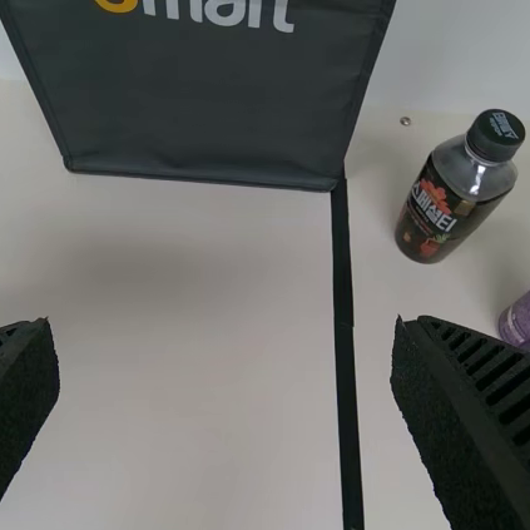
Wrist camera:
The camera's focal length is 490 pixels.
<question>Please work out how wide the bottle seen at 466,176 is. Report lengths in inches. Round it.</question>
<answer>around 3 in</answer>
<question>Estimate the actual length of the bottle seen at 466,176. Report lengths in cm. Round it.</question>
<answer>around 16 cm</answer>
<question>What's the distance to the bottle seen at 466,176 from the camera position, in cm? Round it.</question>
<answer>around 40 cm</answer>
